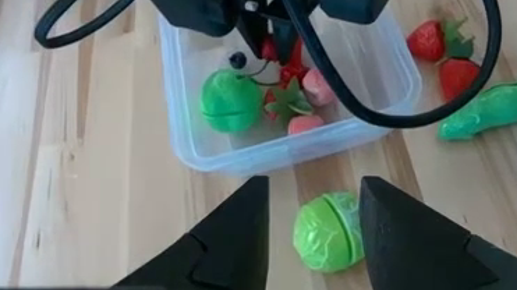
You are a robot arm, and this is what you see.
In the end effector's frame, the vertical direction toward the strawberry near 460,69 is down.
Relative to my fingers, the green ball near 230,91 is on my left.
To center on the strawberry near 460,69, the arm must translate right.
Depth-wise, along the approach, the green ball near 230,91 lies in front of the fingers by 23.9 cm.
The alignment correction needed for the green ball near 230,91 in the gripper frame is 5.1 cm left and 4.2 cm down.
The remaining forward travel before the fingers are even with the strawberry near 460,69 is 24.0 cm.
